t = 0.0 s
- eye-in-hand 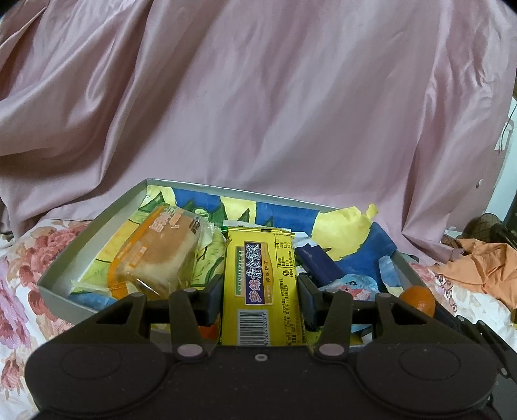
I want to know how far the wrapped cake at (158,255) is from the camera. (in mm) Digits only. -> 165
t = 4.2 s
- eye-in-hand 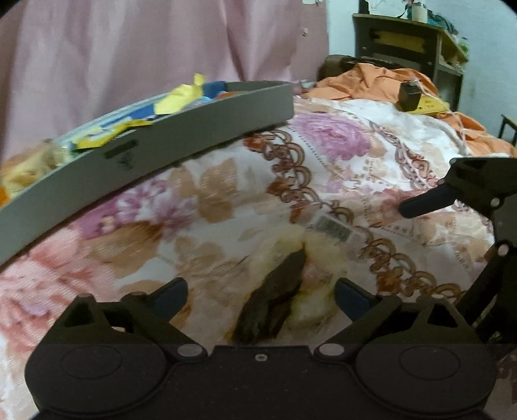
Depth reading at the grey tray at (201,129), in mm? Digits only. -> 170
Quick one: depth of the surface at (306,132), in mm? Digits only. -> 229
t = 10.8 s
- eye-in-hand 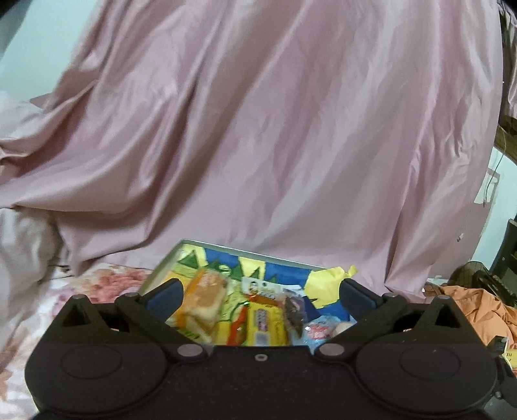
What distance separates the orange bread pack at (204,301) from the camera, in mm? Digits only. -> 288
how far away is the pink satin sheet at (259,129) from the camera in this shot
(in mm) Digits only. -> 495
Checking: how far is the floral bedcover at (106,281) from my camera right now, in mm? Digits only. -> 331
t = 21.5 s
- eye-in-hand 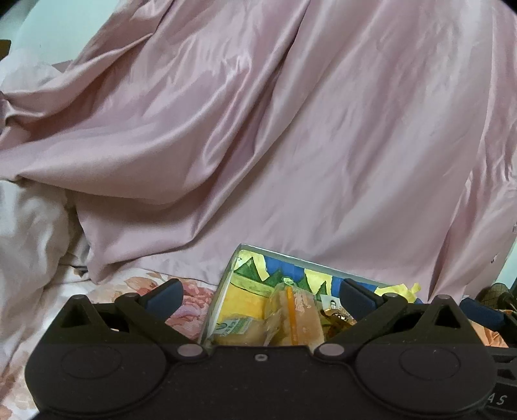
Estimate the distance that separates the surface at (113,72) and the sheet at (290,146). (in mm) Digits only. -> 347
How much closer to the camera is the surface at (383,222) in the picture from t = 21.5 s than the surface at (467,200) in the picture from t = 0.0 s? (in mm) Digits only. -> 106
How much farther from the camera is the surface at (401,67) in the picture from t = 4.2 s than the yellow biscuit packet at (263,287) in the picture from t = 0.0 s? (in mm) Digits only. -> 398
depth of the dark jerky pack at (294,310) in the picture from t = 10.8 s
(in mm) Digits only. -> 346
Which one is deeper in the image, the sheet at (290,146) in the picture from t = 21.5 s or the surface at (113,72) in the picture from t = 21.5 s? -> sheet at (290,146) in the picture from t = 21.5 s
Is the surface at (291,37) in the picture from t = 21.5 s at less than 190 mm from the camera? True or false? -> false
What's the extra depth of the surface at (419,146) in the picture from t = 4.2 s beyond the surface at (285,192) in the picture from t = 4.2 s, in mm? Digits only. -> 82
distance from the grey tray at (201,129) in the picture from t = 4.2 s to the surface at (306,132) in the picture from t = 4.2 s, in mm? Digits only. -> 111
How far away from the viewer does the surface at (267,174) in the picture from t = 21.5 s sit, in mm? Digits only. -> 452
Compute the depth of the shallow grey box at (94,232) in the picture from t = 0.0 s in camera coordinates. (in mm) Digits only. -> 210
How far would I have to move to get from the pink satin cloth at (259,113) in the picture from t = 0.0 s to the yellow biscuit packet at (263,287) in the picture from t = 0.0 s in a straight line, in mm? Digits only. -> 311
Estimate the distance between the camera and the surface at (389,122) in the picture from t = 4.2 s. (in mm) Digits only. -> 414
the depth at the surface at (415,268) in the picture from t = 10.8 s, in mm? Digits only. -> 584
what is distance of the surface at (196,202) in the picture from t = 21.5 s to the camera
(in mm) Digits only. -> 367
